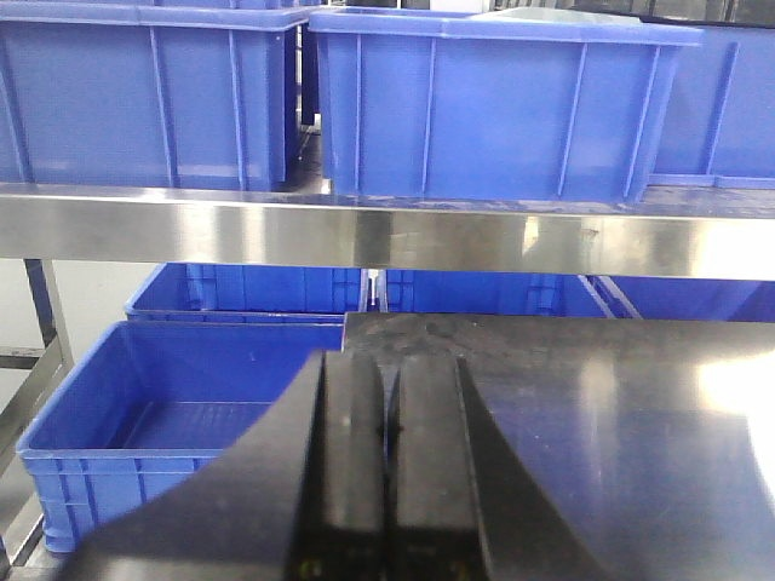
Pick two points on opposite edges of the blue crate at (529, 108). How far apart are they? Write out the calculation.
Physical size ≈ 32.1 cm
Endpoints: (321, 99), (662, 115)
Apparent size = √((662 - 321)² + (115 - 99)²) = 341 px
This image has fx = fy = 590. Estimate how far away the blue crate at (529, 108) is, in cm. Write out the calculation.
Distance = focal length × physical size / apparent size = 590 × 32.1 / 341 = 55.5 cm
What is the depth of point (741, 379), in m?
0.483
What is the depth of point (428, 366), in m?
0.112
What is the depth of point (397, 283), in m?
1.331
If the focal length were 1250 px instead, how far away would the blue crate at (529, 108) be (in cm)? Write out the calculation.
Distance = focal length × physical size / apparent size = 1250 × 32.1 / 341 = 117.7 cm
